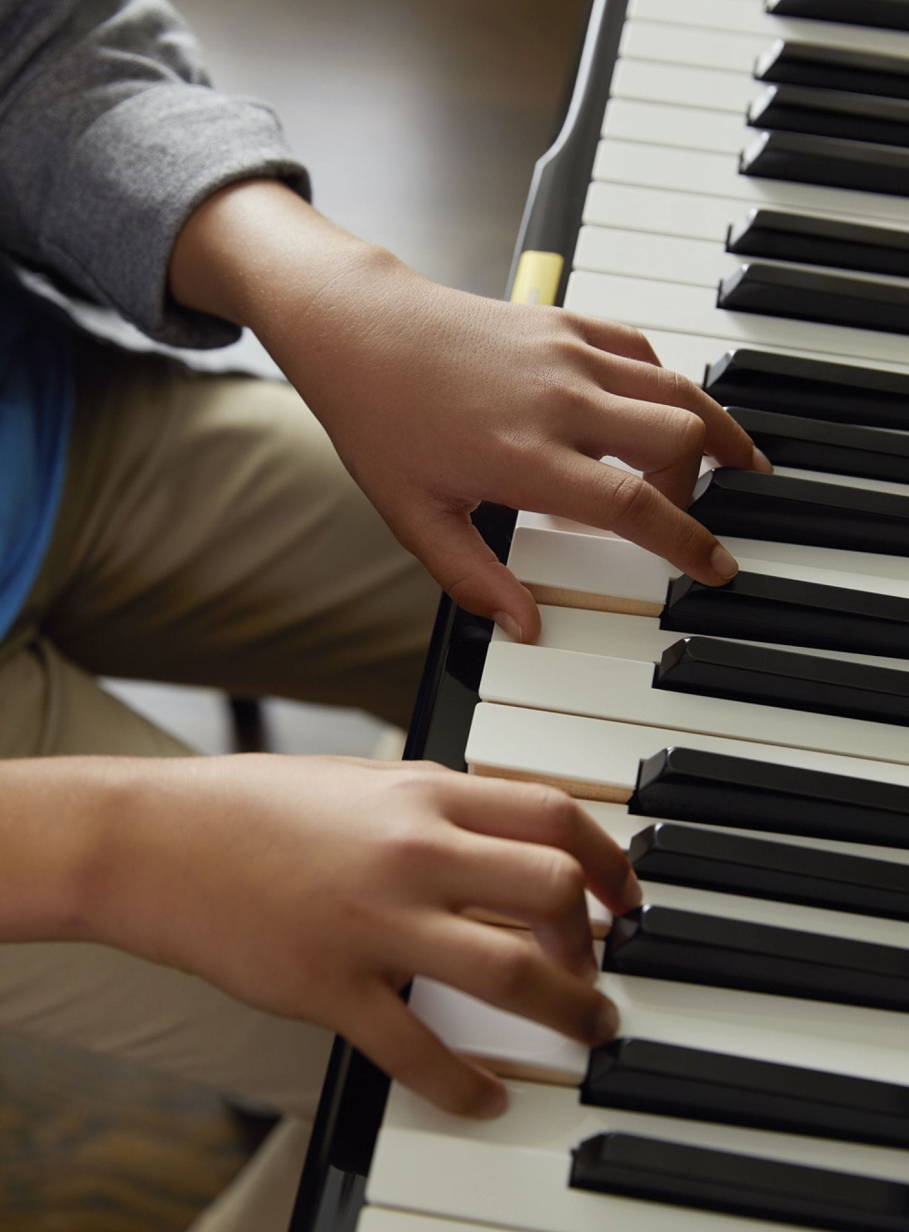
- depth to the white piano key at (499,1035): 0.467 m
